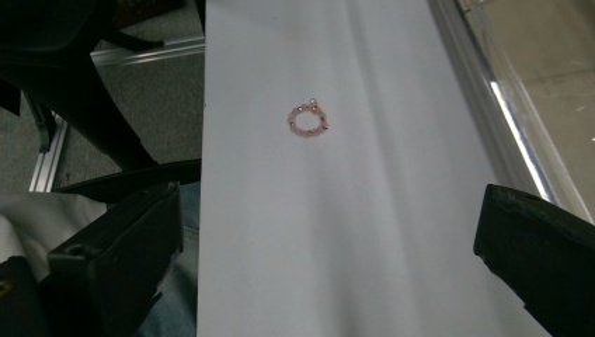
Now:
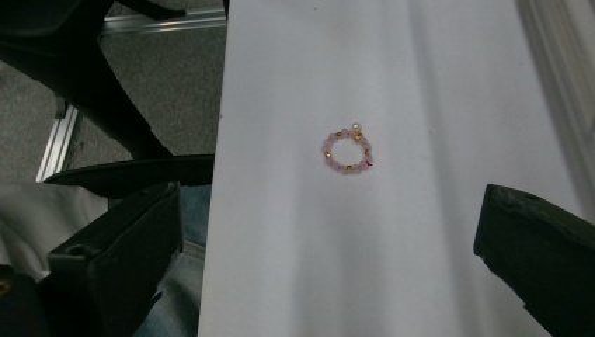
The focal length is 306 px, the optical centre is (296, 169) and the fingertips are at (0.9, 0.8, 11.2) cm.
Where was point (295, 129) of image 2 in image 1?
[265, 108]
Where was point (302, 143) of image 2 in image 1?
[272, 118]
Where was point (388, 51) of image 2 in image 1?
[333, 44]
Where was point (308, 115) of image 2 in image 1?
[274, 97]
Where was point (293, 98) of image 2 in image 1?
[262, 86]
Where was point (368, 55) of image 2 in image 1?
[318, 48]
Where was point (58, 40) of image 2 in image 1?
[66, 52]
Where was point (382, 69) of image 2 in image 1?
[330, 57]
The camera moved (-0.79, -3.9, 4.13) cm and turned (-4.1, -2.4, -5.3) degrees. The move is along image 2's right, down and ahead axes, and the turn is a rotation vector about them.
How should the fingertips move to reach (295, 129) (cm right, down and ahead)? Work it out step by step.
In image 1: (265, 108)
Lens distortion: small
Corrected for the turn = (265, 108) rotated by (4.1, 2.4, 5.3) degrees = (284, 83)
Shift in y = 83 - 129 = -46 px
Pixels from centre = 83 - 169 = -86 px
Depth = (focal length * move down - pixels from centre * move ahead) / shift = (306 * (-3.9) - (-86) * 4.13) / (-46) = (-1193.4 - (-355.18)) / (-46) = -838.22 / (-46) = 18.2 cm
Right of the camera = (x - centre x) * depth / focal length = (295 - 296) * 18.2 / 306 = -0.1 cm
Down from the camera = (y - centre y) * depth / focal length = (129 - 169) * 18.2 / 306 = -2.4 cm
Offset = (right, down, depth) - fingertips = (-0.1, -2.4, 18.2) - (0.9, 0.8, 11.2) = (-1.0, -3.2, 7.0) cm
Between the fingers? no
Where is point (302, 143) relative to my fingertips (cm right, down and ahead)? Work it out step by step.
In image 1: (272, 118)
Lens distortion: small
Corrected for the turn = (272, 118) rotated by (4.1, 2.4, 5.3) degrees = (290, 94)
Shift in y = 94 - 143 = -49 px
Pixels from centre = 94 - 169 = -75 px
Depth = (focal length * move down - pixels from centre * move ahead) / shift = (306 * (-3.9) - (-75) * 4.13) / (-49) = (-1193.4 - (-309.75)) / (-49) = -883.65 / (-49) = 18.0 cm
Right of the camera = (x - centre x) * depth / focal length = (302 - 296) * 18.0 / 306 = 0.4 cm
Down from the camera = (y - centre y) * depth / focal length = (143 - 169) * 18.0 / 306 = -1.5 cm
Offset = (right, down, depth) - fingertips = (0.4, -1.5, 18.0) - (0.9, 0.8, 11.2) = (-0.5, -2.3, 6.8) cm
Between the fingers? no
